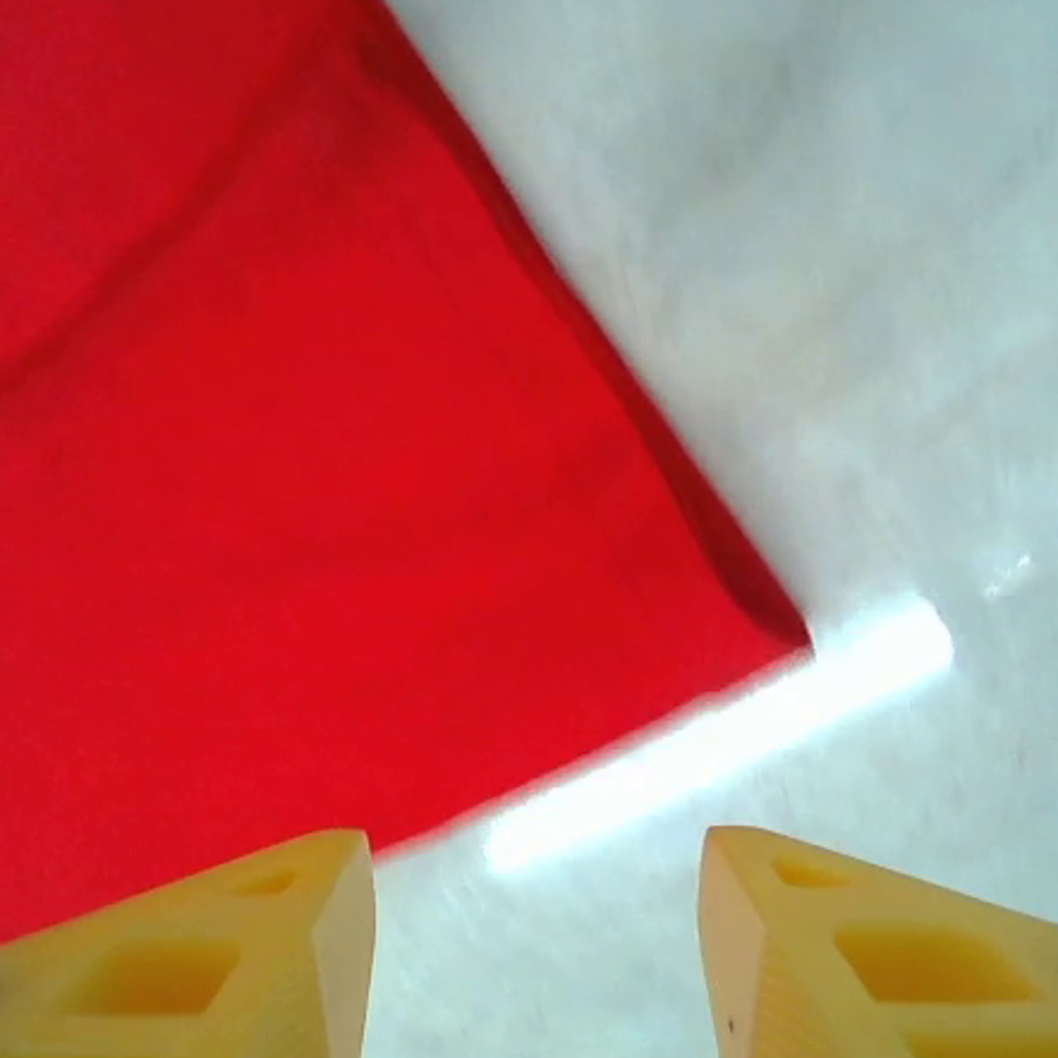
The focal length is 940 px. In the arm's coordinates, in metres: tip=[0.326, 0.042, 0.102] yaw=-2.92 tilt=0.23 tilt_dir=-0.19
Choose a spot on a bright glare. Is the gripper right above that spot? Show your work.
Bright glare: at (898, 649)
Going straight down, the gripper lands at: (633, 534)
Gap right in the picture: about 0.050 m
Gap up in the picture: about -0.019 m
Picture right, in the arm's axes = (cos(yaw), sin(yaw)) = (cos(-2.92), sin(-2.92)) = (-0.976, -0.220)
Picture up, in the arm's axes = (-sin(yaw), cos(yaw)) = (0.220, -0.976)
Move = gap right * picture right + gap up * picture up = 0.050 * (-0.976, -0.220) + (-0.019) * (0.220, -0.976) = (-0.053, 0.008) m
New position = tip + move = (0.326, 0.042) + (-0.053, 0.008) = (0.273, 0.050) m
Length of the move = sqrt((-0.053)^2 + 0.008^2) = 0.054 m
Lined up (within 0.02 m)? 0.054 >= 0.02, so no
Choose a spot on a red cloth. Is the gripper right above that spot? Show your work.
Red cloth: at (223, 501)
Going straight down, the gripper lands at: (633, 534)
Gap right in the picture: about -0.083 m
Gap up in the picture: about 0.003 m
Picture right, in the arm's axes = (cos(yaw), sin(yaw)) = (cos(-2.92), sin(-2.92)) = (-0.976, -0.220)
Picture up, in the arm's axes = (-sin(yaw), cos(yaw)) = (0.220, -0.976)
Move = gap right * picture right + gap up * picture up = -0.083 * (-0.976, -0.220) + 0.003 * (0.220, -0.976) = (0.082, 0.015) m
New position = tip + move = (0.326, 0.042) + (0.082, 0.015) = (0.408, 0.057) m
Length of the move = sqrt(0.082^2 + 0.015^2) = 0.083 m
Lined up (within 0.02 m)? 0.083 >= 0.02, so no
